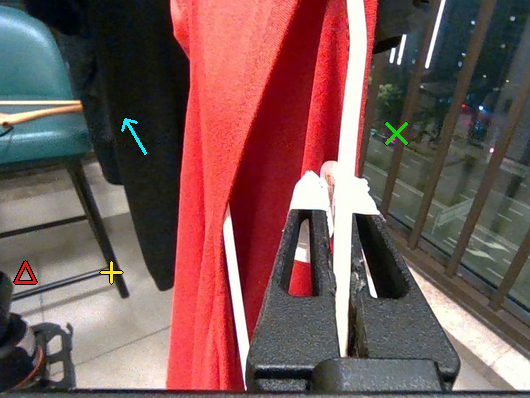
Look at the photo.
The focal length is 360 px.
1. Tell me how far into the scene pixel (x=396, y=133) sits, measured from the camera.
98.7 centimeters
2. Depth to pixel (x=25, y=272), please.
137.5 centimeters
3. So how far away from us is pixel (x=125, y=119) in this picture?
47.0 centimeters
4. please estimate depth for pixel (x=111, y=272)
126.4 centimeters
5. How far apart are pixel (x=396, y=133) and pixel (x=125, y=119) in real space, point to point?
76.1 centimeters
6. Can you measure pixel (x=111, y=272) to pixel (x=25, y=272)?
36.6 centimeters
